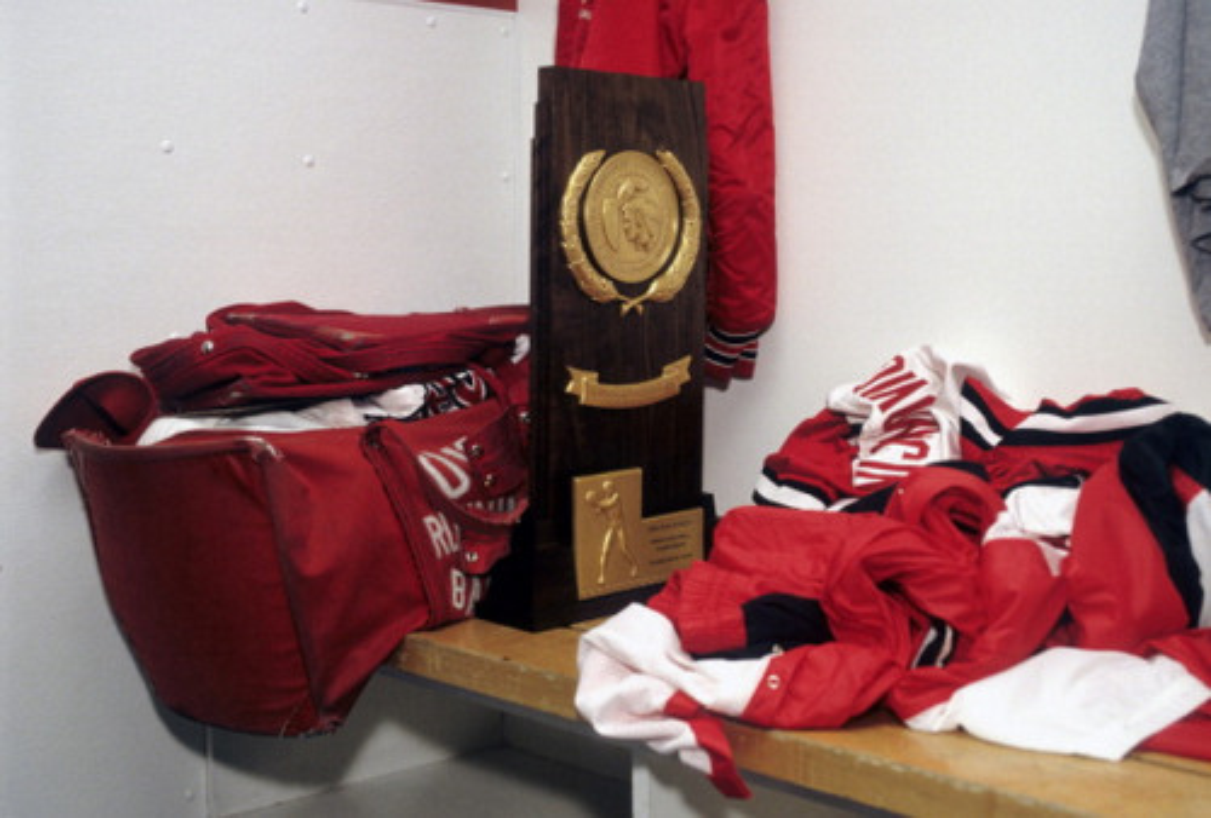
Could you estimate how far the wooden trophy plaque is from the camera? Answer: 2.01 metres.
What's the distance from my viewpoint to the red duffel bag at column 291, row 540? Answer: 1.87 metres.
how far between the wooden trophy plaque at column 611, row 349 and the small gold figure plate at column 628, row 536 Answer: 0.19 metres.
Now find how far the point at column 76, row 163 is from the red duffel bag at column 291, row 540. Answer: 0.51 metres.
